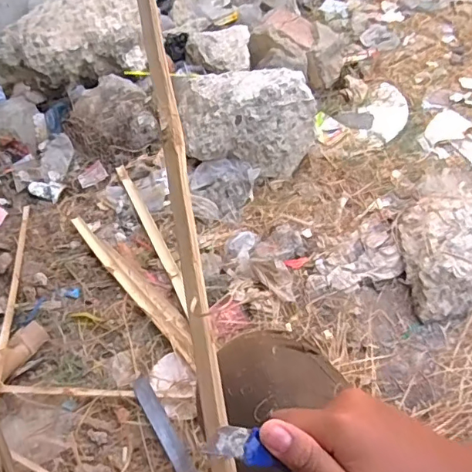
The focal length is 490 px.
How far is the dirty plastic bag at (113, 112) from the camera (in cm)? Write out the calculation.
Edge pixels: (68, 120), (156, 120)
True size ≈ 24.2 cm
Size in pixels = 156 - 68 = 88 px
Depth = focal length · true size / size in pixels = 490 · 24.2 / 88 = 134.8 cm
